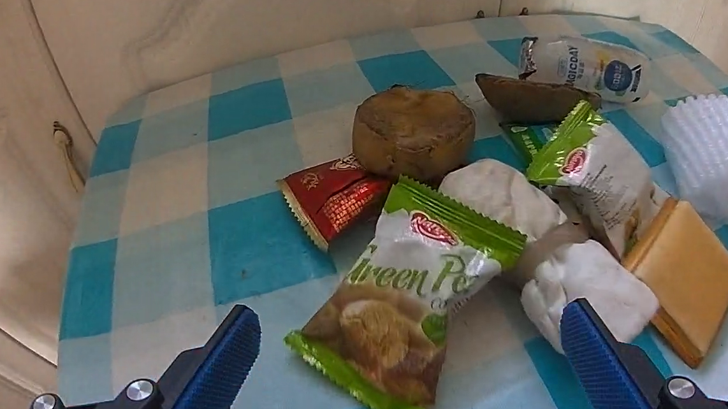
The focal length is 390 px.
If the small white bottle at (591, 66) had been mistakenly moved to exactly where the green snack wrapper at (408, 292) is, which way would it need to go back in the image, right or left?
A) left B) right
=> B
Sliding the tan packet at (686, 283) straight sideways in the image until it meets the green snack wrapper at (408, 292), which direction would it travel: right or left?
A) left B) right
=> A
Suppose a radar at the camera lens pinged once. Would the echo off the green snack wrapper at (408, 292) arrive after the echo off the small white bottle at (591, 66)?
A) no B) yes
=> A
Would the left-right distance between the tan packet at (686, 283) and the red wrapper at (335, 193) start shrinking if the tan packet at (686, 283) rolled toward the left of the picture?
A) no B) yes
=> B
Relative to the small white bottle at (591, 66), does the green snack wrapper at (408, 292) belong to the foreground or the background of the shot?
A) the background B) the foreground
=> B
Interpolating halfway from the red wrapper at (335, 193) toward the small white bottle at (591, 66), is the new point to the left or right of where you started?
A) left B) right
=> B
